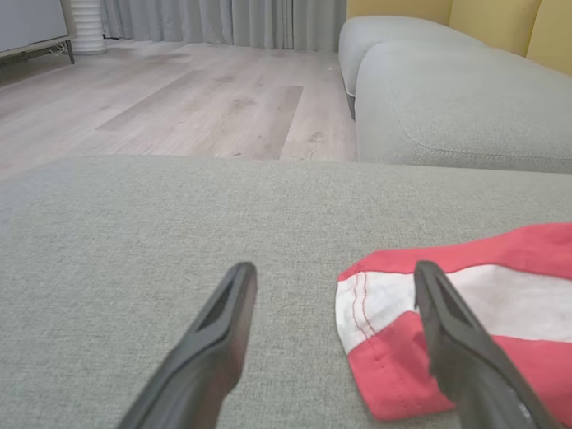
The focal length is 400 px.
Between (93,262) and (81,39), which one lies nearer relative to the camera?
(93,262)

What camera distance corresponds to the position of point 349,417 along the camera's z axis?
158mm

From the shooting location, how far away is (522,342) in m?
0.166

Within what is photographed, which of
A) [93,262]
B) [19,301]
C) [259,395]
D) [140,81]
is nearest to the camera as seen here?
[259,395]

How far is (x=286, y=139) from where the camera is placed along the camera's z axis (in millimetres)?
1544

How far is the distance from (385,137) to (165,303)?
0.579 meters

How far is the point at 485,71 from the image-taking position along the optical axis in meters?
0.890

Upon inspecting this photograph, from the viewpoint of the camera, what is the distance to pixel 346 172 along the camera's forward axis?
380 mm

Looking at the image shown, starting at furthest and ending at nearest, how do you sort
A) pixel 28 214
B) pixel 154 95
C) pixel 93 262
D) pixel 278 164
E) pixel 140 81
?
1. pixel 140 81
2. pixel 154 95
3. pixel 278 164
4. pixel 28 214
5. pixel 93 262

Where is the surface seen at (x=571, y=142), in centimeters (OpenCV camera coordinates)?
(42.2, -10.8, 55.6)

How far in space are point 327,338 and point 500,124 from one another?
0.543 m

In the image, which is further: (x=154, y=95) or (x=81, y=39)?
(x=81, y=39)

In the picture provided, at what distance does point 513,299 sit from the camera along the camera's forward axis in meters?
0.184

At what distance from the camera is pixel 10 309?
8.87 inches

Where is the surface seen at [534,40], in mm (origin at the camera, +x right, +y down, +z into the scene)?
(879, -620, 1363)

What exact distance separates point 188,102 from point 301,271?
185.5cm

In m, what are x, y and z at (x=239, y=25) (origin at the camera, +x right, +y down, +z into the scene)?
(-0.372, -1.544, 3.448)

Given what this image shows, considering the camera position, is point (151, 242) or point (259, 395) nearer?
point (259, 395)

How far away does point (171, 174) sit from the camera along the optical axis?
1.255 ft

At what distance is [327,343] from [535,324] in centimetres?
10.0

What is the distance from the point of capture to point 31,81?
7.443ft

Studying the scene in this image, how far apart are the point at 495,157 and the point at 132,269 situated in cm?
50.8

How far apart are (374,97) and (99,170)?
73.1 centimetres
